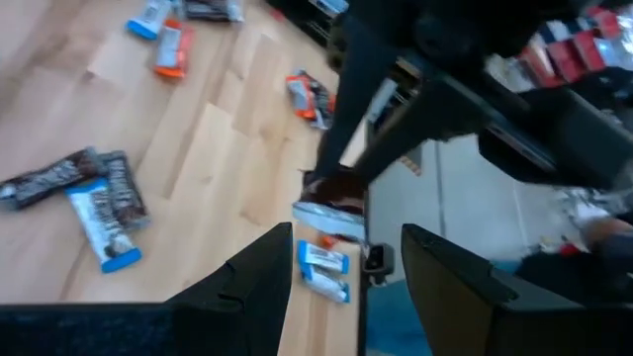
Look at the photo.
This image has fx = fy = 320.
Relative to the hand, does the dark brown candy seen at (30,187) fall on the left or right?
left
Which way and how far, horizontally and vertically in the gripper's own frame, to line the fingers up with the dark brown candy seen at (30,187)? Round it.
27 cm to the left; 5 cm down
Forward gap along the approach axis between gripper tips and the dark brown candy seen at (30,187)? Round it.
approximately 16 cm
